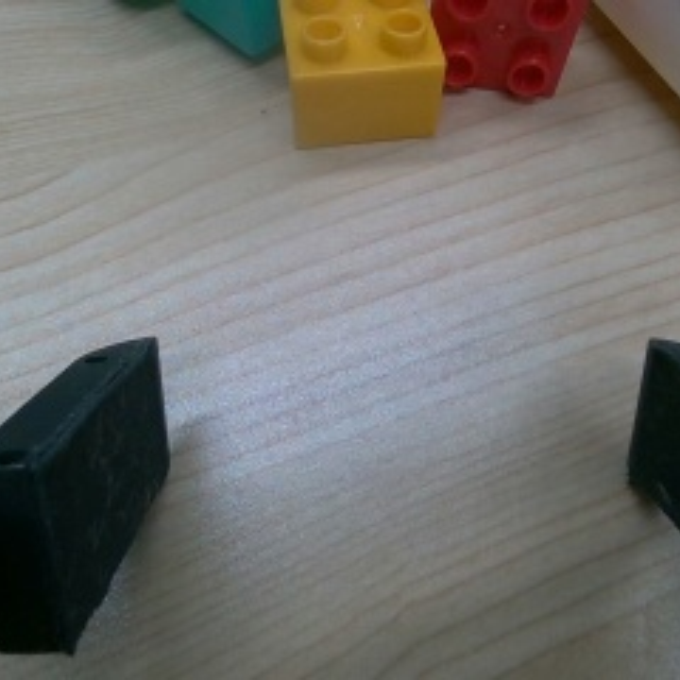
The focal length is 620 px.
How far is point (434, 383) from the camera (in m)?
0.109
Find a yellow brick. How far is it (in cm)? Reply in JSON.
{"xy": [364, 46], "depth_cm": 12.4}
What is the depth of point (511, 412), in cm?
10.7
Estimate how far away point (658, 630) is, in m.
0.090
